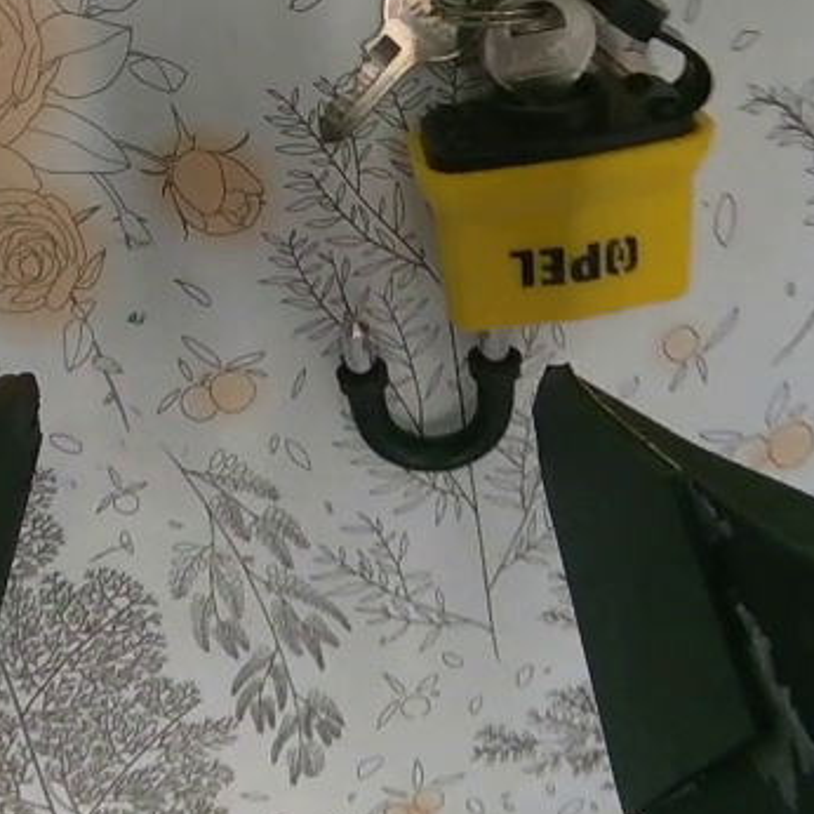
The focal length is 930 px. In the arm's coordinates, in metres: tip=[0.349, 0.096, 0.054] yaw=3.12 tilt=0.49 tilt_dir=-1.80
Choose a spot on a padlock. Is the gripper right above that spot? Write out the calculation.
Padlock: at (558, 194)
Spot straight below the gripper: (267, 292)
Offset right in the image ≈ 0.046 m
Offset up in the image ≈ 0.028 m
Image right, in the arm's axes = (cos(yaw), sin(yaw)) = (cos(3.12), sin(3.12)) = (-1.000, 0.022)
Image up, in the arm's axes = (-sin(yaw), cos(yaw)) = (-0.022, -1.000)
Move = offset right × image right + offset up × image up = 0.046 × (-1.000, 0.022) + 0.028 × (-0.022, -1.000) = (-0.047, -0.027) m
Target = tip + move = (0.349, 0.096) + (-0.047, -0.027) = (0.302, 0.069) m
Length of the move = √((-0.047)² + (-0.027)²) = 0.054 m
Lined up (within 0.02 m)? 0.054 ≥ 0.02, so no
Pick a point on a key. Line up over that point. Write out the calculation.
Key: at (537, 57)
Spot straight below the gripper: (267, 292)
Offset right in the image ≈ 0.045 m
Offset up in the image ≈ 0.049 m
Image right, in the arm's axes = (cos(yaw), sin(yaw)) = (cos(3.12), sin(3.12)) = (-1.000, 0.022)
Image up, in the arm's axes = (-sin(yaw), cos(yaw)) = (-0.022, -1.000)
Move = offset right × image right + offset up × image up = 0.045 × (-1.000, 0.022) + 0.049 × (-0.022, -1.000) = (-0.046, -0.048) m
Target = tip + move = (0.349, 0.096) + (-0.046, -0.048) = (0.303, 0.048) m
Length of the move = √((-0.046)² + (-0.048)²) = 0.066 m
Lined up to begin with (within 0.02 m)? 0.066 ≥ 0.02, so no
